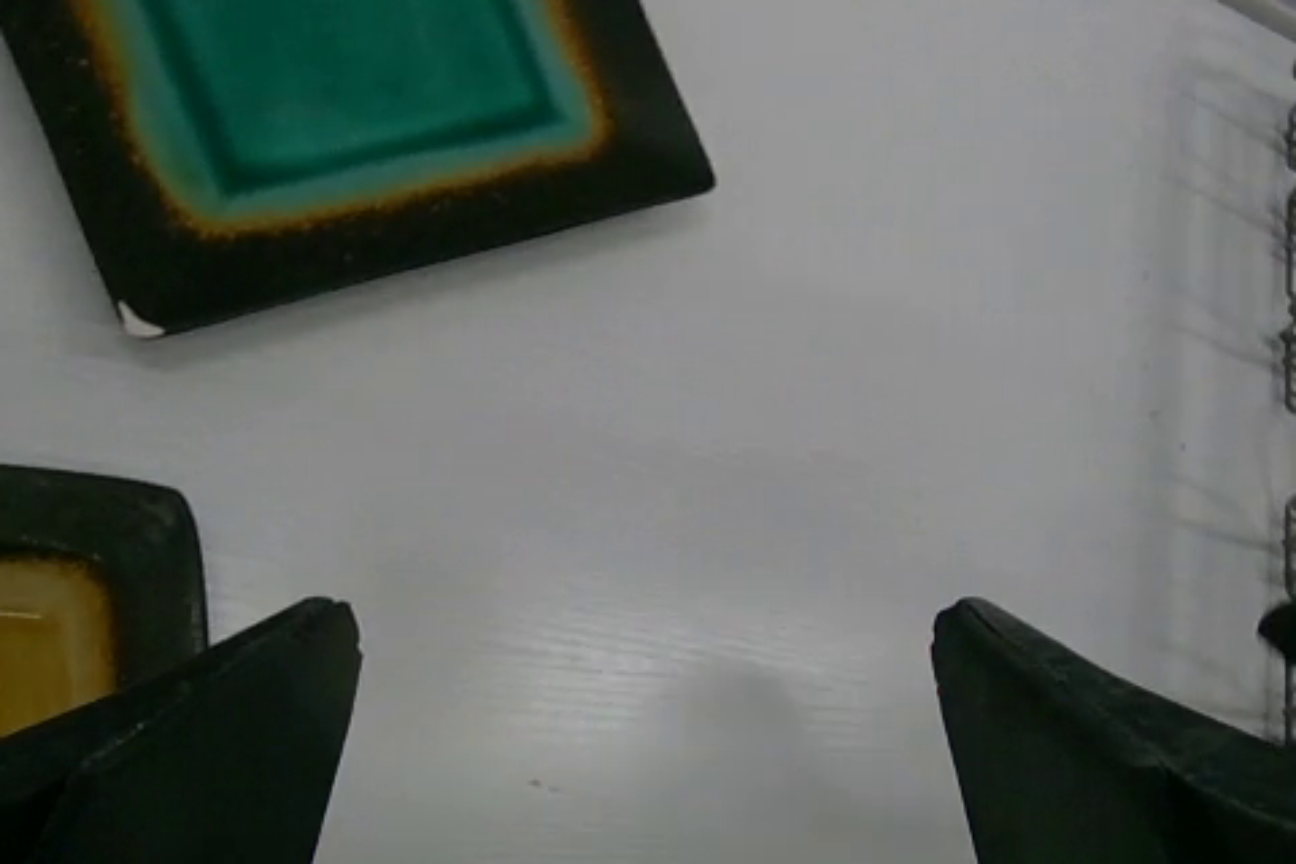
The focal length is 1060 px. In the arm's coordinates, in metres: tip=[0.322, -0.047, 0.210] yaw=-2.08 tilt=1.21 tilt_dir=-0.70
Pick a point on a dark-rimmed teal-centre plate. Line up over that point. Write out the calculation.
Dark-rimmed teal-centre plate: pixel (319, 66)
Spot straight below the gripper: (387, 715)
Offset right in the image ≈ -0.039 m
Offset up in the image ≈ 0.205 m
Image right, in the arm's axes = (cos(yaw), sin(yaw)) = (cos(-2.08), sin(-2.08)) = (-0.487, -0.873)
Image up, in the arm's axes = (-sin(yaw), cos(yaw)) = (0.873, -0.487)
Move = offset right * image right + offset up * image up = -0.039 * (-0.487, -0.873) + 0.205 * (0.873, -0.487) = (0.198, -0.066) m
Target = tip + move = (0.322, -0.047) + (0.198, -0.066) = (0.520, -0.113) m
Length of the move = sqrt(0.198^2 + (-0.066)^2) = 0.209 m
Lined up before the move (within 0.02 m)? 0.209 >= 0.02, so no
